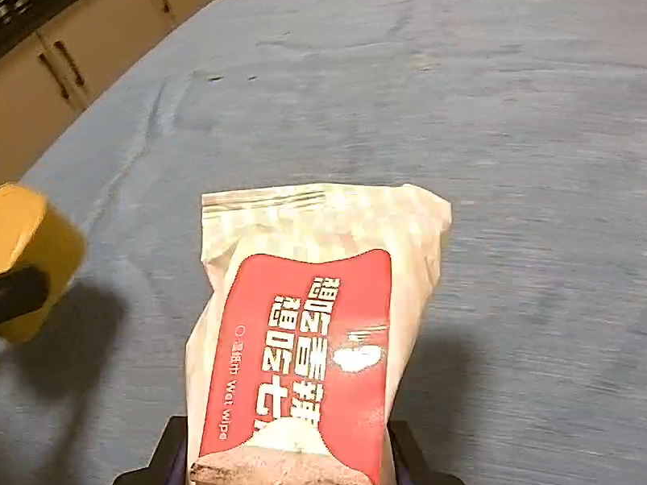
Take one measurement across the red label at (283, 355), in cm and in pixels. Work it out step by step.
True size ≈ 3.8 cm
Opposite edges: (217, 346), (386, 370)
Size in the image = √((386 - 217)² + (370 - 346)²) = 171 px
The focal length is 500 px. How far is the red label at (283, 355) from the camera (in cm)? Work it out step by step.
Distance = focal length × true size / size in the image = 500 × 3.8 / 171 = 11.1 cm
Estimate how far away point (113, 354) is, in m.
0.229
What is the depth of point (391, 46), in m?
0.340
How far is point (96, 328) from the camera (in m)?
0.244
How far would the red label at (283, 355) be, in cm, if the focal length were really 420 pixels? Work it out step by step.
Distance = focal length × true size / size in the image = 420 × 3.8 / 171 = 9.3 cm
